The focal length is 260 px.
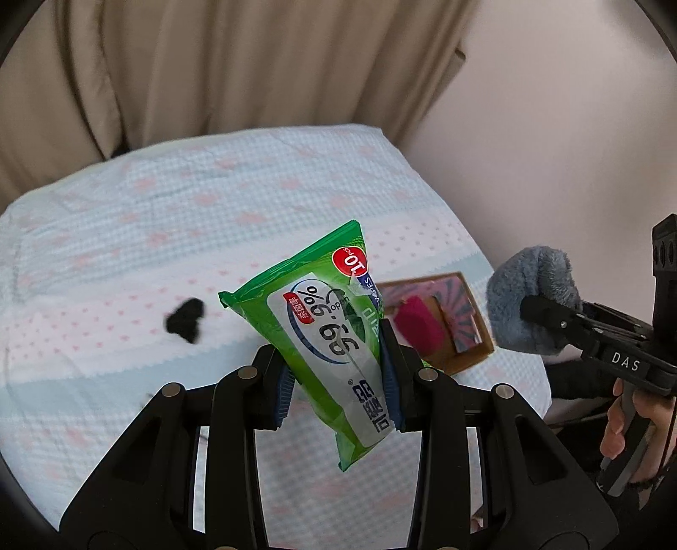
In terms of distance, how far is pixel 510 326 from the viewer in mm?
152

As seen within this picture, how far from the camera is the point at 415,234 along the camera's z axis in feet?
2.116

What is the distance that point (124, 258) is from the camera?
40.4 cm

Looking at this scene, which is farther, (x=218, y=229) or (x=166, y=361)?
(x=218, y=229)

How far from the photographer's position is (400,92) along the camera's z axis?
0.821 m

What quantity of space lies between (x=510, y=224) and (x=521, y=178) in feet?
0.509

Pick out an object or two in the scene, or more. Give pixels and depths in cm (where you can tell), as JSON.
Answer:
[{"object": "magenta soft block", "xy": [418, 325], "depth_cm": 44.0}, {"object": "shallow cardboard box", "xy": [473, 346], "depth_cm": 43.8}, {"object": "pale wall", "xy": [550, 126]}]

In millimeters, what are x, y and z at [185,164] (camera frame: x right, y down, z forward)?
(-376, -243, 525)

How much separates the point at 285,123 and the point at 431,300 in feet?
2.198

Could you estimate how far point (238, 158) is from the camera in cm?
58.4

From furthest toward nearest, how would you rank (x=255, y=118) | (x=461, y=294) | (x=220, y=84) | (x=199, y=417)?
(x=255, y=118) > (x=220, y=84) > (x=461, y=294) > (x=199, y=417)

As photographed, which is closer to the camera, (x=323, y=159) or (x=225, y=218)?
(x=225, y=218)

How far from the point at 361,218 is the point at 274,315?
1.787ft

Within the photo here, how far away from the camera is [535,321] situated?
0.137m

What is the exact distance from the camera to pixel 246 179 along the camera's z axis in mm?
575

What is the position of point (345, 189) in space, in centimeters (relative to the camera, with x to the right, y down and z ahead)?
(1.4, -19.2, 65.8)

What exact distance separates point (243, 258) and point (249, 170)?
239 mm

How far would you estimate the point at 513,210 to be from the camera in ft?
2.248
